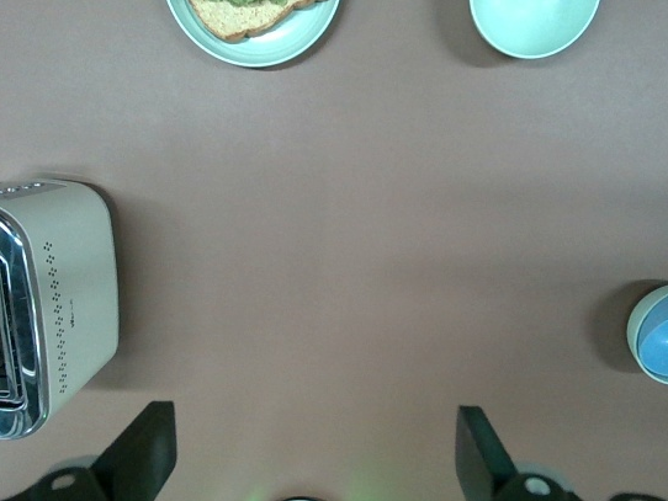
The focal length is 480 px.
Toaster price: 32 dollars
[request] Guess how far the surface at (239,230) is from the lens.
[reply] 61.2 centimetres, roughly.
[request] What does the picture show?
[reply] A top-down view of a plain surface with a pale toaster, a plate holding bread with something green on it, a mint-coloured bowl and a cup with a blue inside around the edges, plus dark gripper fingers at the bottom.
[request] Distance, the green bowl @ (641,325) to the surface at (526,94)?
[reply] About 31.7 centimetres.
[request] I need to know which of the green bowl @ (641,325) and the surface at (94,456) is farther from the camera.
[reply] The surface at (94,456) is more distant.
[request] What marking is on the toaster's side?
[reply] Rows of small dark dots
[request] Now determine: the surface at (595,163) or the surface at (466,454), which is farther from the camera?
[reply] The surface at (595,163), it's more distant.
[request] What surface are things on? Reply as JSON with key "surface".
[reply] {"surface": "plain greyish-beige tabletop"}
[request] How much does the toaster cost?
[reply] 32 dollars
